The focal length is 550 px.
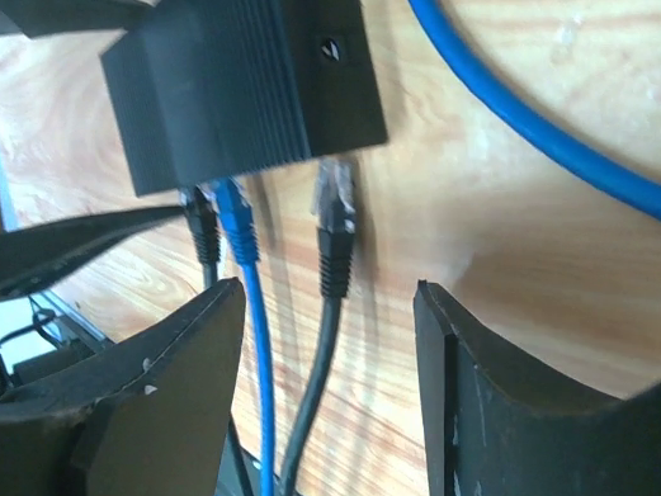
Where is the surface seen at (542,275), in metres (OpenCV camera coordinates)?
(0.051, 0.007, 0.129)

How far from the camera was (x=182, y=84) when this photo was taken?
0.619 feet

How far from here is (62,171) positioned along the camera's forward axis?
0.455 meters

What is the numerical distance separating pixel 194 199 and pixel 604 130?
0.160 meters

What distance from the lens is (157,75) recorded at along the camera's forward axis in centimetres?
20.2

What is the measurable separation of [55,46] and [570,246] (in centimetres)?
38.4

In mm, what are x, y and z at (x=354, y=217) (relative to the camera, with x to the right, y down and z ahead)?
(8, -10, 174)

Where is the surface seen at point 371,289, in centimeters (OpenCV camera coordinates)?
(1.3, 1.4, 18.0)

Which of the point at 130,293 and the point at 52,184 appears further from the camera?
the point at 52,184

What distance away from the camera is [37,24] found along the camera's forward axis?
0.229 meters

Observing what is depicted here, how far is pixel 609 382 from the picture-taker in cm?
12.3

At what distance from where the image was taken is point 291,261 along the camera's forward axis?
21.4cm

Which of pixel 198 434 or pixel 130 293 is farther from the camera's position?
pixel 130 293

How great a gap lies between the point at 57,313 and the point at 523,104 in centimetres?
63.1

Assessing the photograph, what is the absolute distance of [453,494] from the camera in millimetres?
85

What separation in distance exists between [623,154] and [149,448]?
0.101 m

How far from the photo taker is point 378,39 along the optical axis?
0.147m

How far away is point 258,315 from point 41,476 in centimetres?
16.4

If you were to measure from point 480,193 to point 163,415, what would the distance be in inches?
3.56

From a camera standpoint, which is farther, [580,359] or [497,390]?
[580,359]

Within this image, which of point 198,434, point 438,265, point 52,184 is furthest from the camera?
point 52,184

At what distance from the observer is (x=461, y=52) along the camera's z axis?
12.4 cm

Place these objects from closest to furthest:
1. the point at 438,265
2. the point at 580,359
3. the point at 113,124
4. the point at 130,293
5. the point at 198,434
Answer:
the point at 198,434 → the point at 580,359 → the point at 438,265 → the point at 113,124 → the point at 130,293
